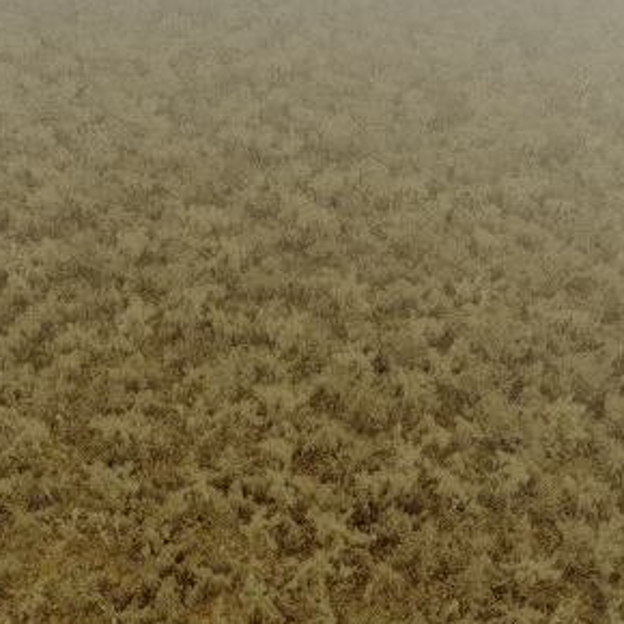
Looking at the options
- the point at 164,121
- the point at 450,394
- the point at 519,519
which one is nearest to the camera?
the point at 519,519

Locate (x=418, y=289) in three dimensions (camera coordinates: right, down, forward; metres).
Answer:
(1.48, -0.29, 10.13)

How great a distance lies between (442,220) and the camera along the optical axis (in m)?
12.1

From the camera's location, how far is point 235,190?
1174cm

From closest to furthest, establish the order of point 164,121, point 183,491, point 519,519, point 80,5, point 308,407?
point 183,491, point 519,519, point 308,407, point 164,121, point 80,5

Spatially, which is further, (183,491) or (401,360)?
(401,360)

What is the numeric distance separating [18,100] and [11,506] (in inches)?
371

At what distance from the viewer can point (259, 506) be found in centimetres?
685

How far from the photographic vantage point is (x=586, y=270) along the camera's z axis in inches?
451

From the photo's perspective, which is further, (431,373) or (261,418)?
(431,373)

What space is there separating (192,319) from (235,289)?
143 cm

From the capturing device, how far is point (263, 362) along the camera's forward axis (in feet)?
28.5

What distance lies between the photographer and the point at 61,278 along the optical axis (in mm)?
9814

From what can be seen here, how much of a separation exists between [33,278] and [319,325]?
4.08 m

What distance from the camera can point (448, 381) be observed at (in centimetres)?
880

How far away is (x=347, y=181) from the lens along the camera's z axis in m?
12.6

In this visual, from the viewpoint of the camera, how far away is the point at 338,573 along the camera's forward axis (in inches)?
244

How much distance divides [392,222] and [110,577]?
7487 millimetres

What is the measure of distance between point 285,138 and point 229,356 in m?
6.38

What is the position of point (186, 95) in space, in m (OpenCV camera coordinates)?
(-2.65, -4.40, 14.32)

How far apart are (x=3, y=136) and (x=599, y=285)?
405 inches

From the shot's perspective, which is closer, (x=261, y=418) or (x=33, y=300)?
(x=261, y=418)

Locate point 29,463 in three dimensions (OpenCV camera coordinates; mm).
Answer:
(-2845, 1529, 6568)
